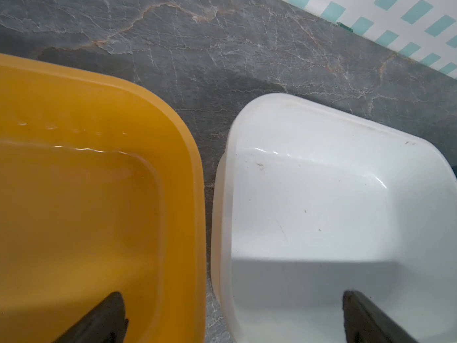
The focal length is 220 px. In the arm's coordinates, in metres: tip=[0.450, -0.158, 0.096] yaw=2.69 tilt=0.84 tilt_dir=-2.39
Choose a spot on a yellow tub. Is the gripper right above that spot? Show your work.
Yellow tub: pixel (57, 186)
Spot straight below the gripper: (215, 297)
Error right in the image ≈ -0.093 m
Error up in the image ≈ 0.062 m
Image right, in the arm's axes = (cos(yaw), sin(yaw)) = (cos(2.69), sin(2.69)) = (-0.900, 0.436)
Image up, in the arm's axes = (-sin(yaw), cos(yaw)) = (-0.436, -0.900)
Move = error right * image right + error up * image up = -0.093 * (-0.900, 0.436) + 0.062 * (-0.436, -0.900) = (0.057, -0.096) m
Target = tip + move = (0.450, -0.158) + (0.057, -0.096) = (0.507, -0.254) m
Length of the move = sqrt(0.057^2 + (-0.096)^2) = 0.112 m
Lined up (within 0.02 m)? 0.112 >= 0.02, so no
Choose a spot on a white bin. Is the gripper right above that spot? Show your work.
White bin: pixel (339, 210)
Spot straight below the gripper: (215, 297)
Error right in the image ≈ 0.155 m
Error up in the image ≈ 0.062 m
Image right, in the arm's axes = (cos(yaw), sin(yaw)) = (cos(2.69), sin(2.69)) = (-0.900, 0.436)
Image up, in the arm's axes = (-sin(yaw), cos(yaw)) = (-0.436, -0.900)
Move = error right * image right + error up * image up = 0.155 * (-0.900, 0.436) + 0.062 * (-0.436, -0.900) = (-0.167, 0.012) m
Target = tip + move = (0.450, -0.158) + (-0.167, 0.012) = (0.283, -0.146) m
Length of the move = sqrt((-0.167)^2 + 0.012^2) = 0.167 m
Lined up (within 0.02 m)? 0.167 >= 0.02, so no
